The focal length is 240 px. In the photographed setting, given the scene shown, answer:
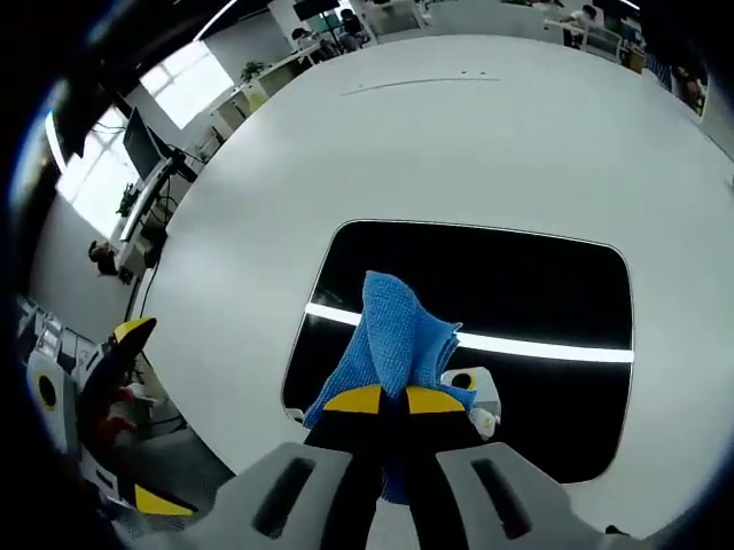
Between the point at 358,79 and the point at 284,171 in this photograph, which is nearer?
the point at 284,171

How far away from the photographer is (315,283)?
18.1 cm

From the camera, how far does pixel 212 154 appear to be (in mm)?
3190

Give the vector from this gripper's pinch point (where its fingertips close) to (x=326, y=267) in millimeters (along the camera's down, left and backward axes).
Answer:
(-65, 54, -56)

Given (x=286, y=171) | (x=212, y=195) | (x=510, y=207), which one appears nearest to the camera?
(x=510, y=207)

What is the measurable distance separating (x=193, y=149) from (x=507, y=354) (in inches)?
193.72

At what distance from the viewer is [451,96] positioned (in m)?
0.261

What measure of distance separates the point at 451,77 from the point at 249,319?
46.9 cm

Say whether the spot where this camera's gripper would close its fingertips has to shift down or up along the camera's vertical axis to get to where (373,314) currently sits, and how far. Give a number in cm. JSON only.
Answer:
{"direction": "up", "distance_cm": 3.8}

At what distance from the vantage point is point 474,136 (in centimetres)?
20.7

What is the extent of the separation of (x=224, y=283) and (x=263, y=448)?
0.180m

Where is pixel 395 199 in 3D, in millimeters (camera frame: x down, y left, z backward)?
(-68, -12, -197)

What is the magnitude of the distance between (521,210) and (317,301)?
170 mm

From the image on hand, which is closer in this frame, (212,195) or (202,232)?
(202,232)

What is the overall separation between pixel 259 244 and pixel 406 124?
0.223m

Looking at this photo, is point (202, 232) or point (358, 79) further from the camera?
point (358, 79)

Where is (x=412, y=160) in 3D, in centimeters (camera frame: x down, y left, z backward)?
(-11.6, -3.0, -21.4)

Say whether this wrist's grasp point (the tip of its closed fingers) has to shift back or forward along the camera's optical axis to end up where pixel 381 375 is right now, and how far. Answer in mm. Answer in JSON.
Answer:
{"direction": "back", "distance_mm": 22}

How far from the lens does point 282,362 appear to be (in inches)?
6.56

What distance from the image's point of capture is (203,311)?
228mm

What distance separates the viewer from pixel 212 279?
24.5cm

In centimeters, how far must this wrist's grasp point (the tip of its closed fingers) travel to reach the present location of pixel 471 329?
4.9

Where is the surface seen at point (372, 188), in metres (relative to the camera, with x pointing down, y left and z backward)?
(-0.085, 0.008, -0.214)

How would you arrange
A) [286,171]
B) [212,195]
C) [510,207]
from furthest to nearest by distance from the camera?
[212,195]
[286,171]
[510,207]

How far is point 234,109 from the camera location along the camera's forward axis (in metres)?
2.896

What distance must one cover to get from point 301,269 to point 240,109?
476.7 centimetres

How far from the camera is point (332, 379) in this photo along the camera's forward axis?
0.121m
